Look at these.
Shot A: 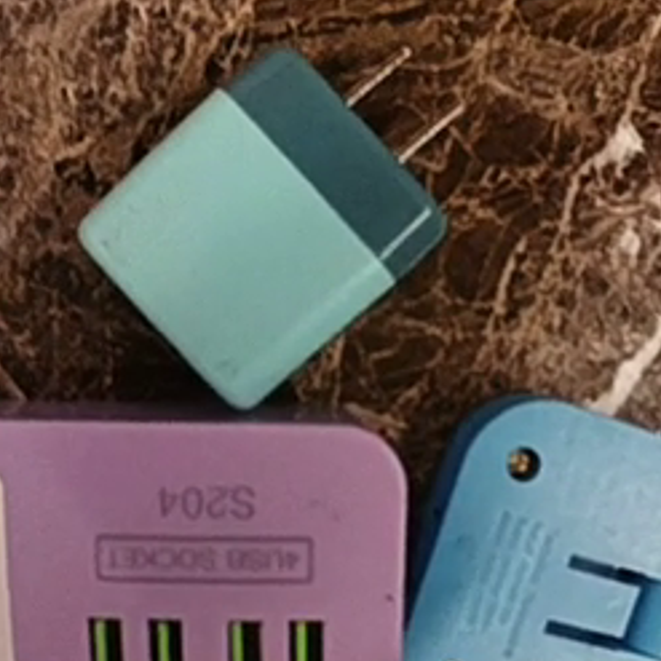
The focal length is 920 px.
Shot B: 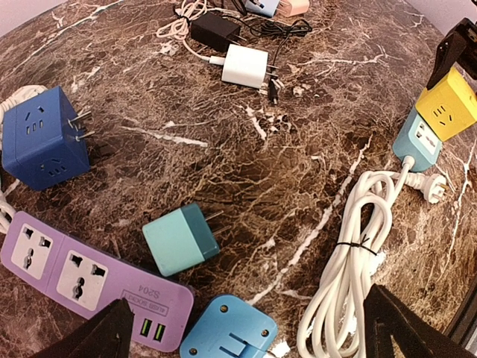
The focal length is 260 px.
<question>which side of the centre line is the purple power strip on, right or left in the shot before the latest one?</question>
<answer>left</answer>
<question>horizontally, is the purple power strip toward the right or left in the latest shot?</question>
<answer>left</answer>
